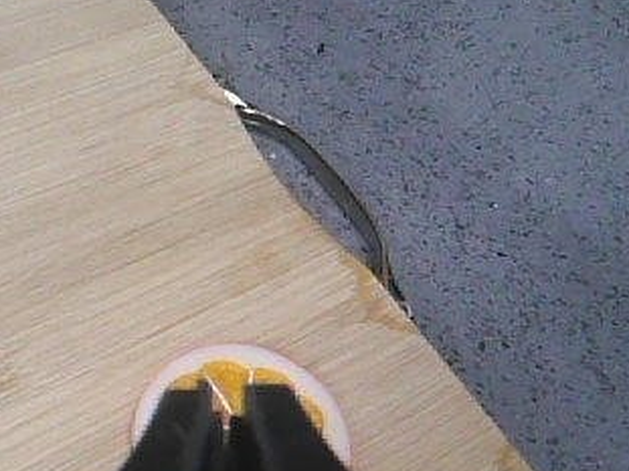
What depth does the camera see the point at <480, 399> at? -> The camera is 308 millimetres from the point at <480, 399>.
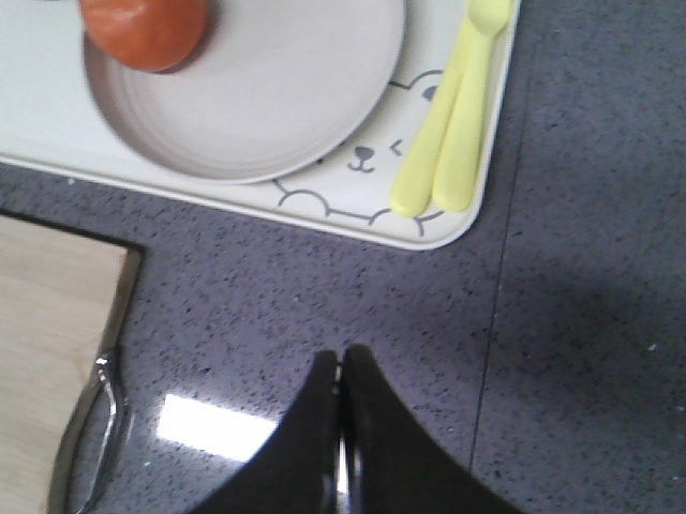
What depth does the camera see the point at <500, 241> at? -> The camera is 296 millimetres from the point at <500, 241>.
